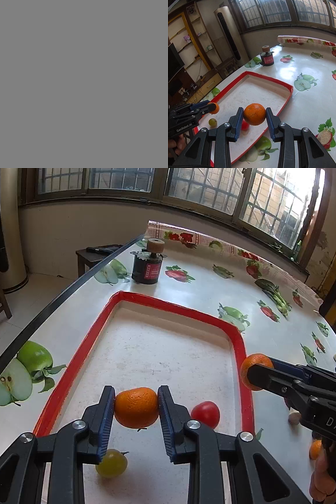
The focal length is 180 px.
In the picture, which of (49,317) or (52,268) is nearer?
(49,317)

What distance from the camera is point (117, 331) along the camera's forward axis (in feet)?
0.797

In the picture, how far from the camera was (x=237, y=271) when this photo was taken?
1.961 feet

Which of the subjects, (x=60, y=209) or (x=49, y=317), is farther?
(x=60, y=209)

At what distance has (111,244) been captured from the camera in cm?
131.3

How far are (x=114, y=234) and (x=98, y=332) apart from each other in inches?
54.45

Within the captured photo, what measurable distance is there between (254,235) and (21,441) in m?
1.617

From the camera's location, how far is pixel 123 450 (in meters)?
0.140

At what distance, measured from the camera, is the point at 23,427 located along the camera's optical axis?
0.378 ft

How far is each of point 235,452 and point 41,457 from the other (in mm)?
91

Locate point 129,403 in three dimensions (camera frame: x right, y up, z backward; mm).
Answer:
(-25, -45, -111)

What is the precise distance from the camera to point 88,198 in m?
1.032

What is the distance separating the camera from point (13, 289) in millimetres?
1261

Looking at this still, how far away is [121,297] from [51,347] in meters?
0.131

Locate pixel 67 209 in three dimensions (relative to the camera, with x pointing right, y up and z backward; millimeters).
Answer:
(-797, 1134, -1081)

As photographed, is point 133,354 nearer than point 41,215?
Yes

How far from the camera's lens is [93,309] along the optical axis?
0.254 m

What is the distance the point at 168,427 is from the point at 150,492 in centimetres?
10.4

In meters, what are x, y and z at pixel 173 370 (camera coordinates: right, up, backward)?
(0.007, -0.043, -0.222)

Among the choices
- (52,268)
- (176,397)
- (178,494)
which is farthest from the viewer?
(52,268)

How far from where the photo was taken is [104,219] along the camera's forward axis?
3.822 feet

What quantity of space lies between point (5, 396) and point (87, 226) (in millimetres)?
1565

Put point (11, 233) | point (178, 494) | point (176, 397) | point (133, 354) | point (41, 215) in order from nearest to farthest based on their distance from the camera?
point (178, 494), point (176, 397), point (133, 354), point (11, 233), point (41, 215)
